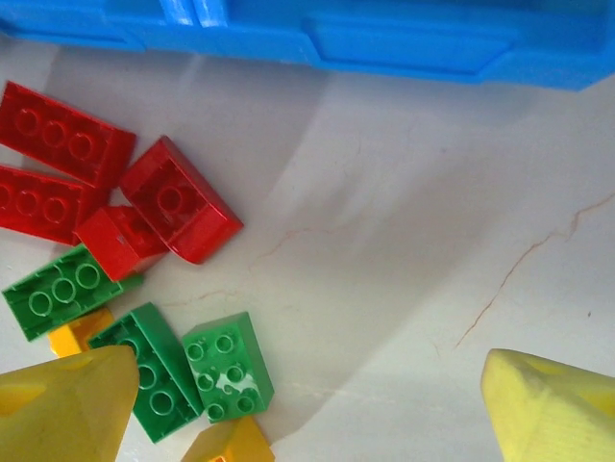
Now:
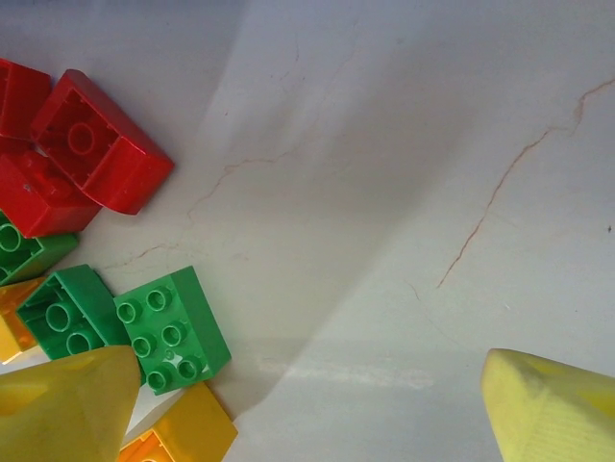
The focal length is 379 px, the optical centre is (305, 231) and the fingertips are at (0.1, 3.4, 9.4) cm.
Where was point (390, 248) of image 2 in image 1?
[419, 313]
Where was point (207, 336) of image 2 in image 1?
[259, 374]
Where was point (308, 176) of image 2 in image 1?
[358, 248]
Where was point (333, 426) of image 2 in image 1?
[357, 456]
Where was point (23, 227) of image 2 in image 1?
[111, 271]
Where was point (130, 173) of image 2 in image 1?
[210, 233]
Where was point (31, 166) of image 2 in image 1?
[121, 219]
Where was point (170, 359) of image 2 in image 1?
[230, 394]
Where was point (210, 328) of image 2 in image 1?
[260, 367]
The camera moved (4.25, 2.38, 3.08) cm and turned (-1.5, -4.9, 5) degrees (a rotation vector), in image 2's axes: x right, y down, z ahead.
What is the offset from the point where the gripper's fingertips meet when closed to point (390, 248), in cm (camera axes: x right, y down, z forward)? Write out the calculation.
In image 1: (419, 313)
Lens distortion: small
Without the rotation = (419, 313) rotated by (1.5, 4.9, -5) degrees = (461, 293)
Parallax in x = 461 - 390 = 71 px
Pixels from centre = 461 - 305 = 156 px
Depth = (focal length * move right - pixels from centre * move ahead) / parallax = (379 * 4.25 - 156 * 3.08) / 71 = (1610.75 - 480.48) / 71 = 1130.27 / 71 = 15.9 cm
Right of the camera = (x - centre x) * depth / focal length = (390 - 305) * 15.9 / 379 = 3.6 cm
Down from the camera = (y - centre y) * depth / focal length = (248 - 231) * 15.9 / 379 = 0.7 cm
From the fingertips = (right, down, depth) - fingertips = (3.6, 0.7, 15.9) - (0.1, 3.4, 9.4) = (3.5, -2.7, 6.5) cm
Between the fingers? no
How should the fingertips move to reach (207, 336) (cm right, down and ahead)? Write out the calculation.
In image 1: (259, 374)
Lens distortion: small
Without the rotation = (259, 374) rotated by (1.5, 4.9, -5) degrees = (304, 364)
Parallax in x = 304 - 207 = 97 px
Pixels from centre = 304 - 305 = -1 px
Depth = (focal length * move right - pixels from centre * move ahead) / parallax = (379 * 4.25 - (-1) * 3.08) / 97 = (1610.75 - (-3.08)) / 97 = 1613.83 / 97 = 16.6 cm
Right of the camera = (x - centre x) * depth / focal length = (207 - 305) * 16.6 / 379 = -4.3 cm
Down from the camera = (y - centre y) * depth / focal length = (336 - 231) * 16.6 / 379 = 4.6 cm
From the fingertips = (right, down, depth) - fingertips = (-4.3, 4.6, 16.6) - (0.1, 3.4, 9.4) = (-4.4, 1.2, 7.2) cm
Between the fingers? no
